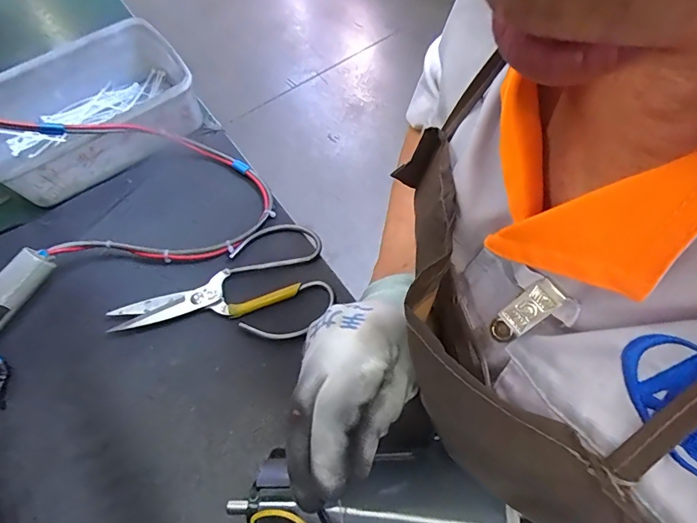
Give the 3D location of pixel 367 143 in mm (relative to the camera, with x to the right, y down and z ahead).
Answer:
(66, -409, 1478)

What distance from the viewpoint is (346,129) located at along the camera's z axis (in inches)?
59.32

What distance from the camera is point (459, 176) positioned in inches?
8.32

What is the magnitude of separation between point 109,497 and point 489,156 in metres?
0.370

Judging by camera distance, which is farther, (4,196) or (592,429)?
(4,196)

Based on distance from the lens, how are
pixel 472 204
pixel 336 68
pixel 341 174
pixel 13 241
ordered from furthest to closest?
1. pixel 336 68
2. pixel 341 174
3. pixel 13 241
4. pixel 472 204

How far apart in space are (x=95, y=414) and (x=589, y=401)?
14.95 inches

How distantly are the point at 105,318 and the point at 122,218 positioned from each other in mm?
119

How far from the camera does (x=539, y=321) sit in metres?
0.157

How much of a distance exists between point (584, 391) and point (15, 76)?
633mm

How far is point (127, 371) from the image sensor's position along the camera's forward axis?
0.381 m

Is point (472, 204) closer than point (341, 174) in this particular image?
Yes

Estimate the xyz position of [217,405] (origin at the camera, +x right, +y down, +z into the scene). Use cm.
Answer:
(-11.0, 12.2, 36.5)

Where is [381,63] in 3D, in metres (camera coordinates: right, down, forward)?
(0.129, -0.767, 1.646)

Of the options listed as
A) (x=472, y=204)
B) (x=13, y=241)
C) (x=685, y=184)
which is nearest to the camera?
(x=685, y=184)

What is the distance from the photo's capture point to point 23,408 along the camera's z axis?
0.373 m

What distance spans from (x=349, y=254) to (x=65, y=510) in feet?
3.259

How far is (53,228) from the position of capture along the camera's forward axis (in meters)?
0.467

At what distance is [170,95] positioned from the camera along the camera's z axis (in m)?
0.456

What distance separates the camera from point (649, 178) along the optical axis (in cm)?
11.5

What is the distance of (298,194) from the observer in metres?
1.382

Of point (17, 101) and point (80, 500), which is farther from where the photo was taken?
point (17, 101)

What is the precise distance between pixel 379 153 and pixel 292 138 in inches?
12.25
